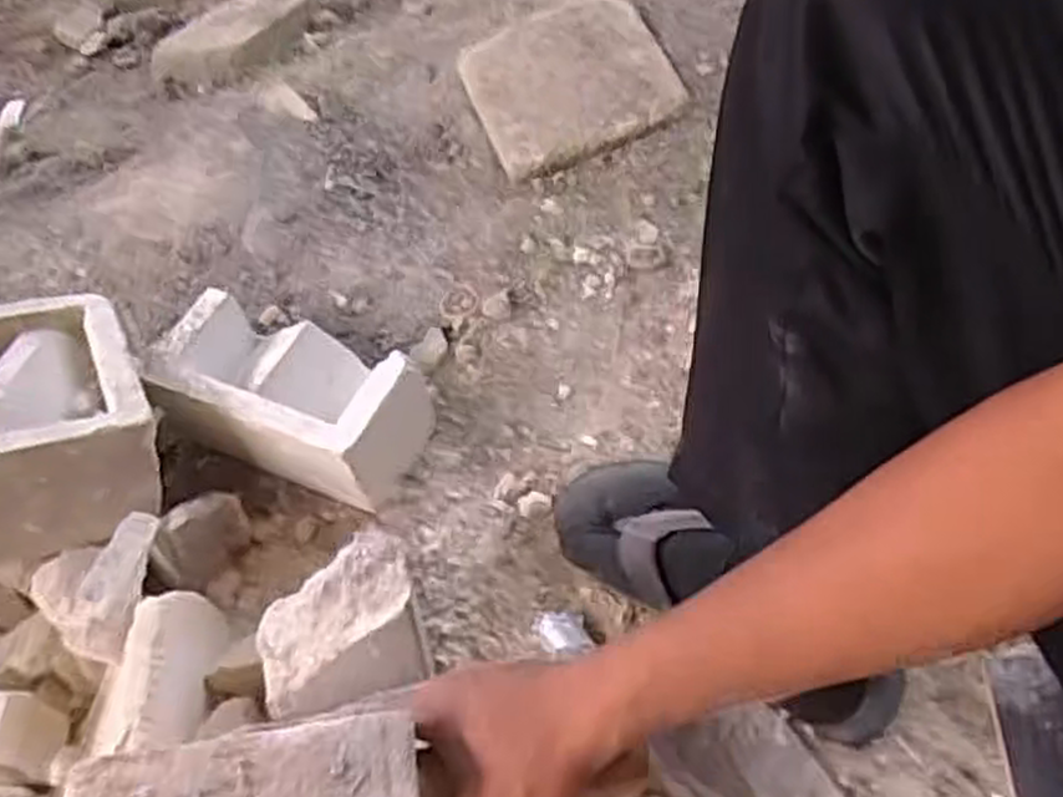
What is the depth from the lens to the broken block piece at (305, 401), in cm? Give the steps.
Edges: (157, 339), (423, 454)
Physical size across the view ≈ 23.6 cm
Size in pixels = √((423 - 157)² + (454 - 339)²) = 290 px
Focal length ≈ 940 px
Depth = focal length · physical size / size in pixels = 940 · 23.6 / 290 = 76.5 cm
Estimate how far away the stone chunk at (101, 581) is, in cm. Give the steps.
Edges: (148, 514), (88, 668)
Physical size across the view ≈ 11.6 cm
Size in pixels = √((148 - 88)² + (668 - 514)²) = 165 px
Depth = focal length · physical size / size in pixels = 940 · 11.6 / 165 = 66.1 cm
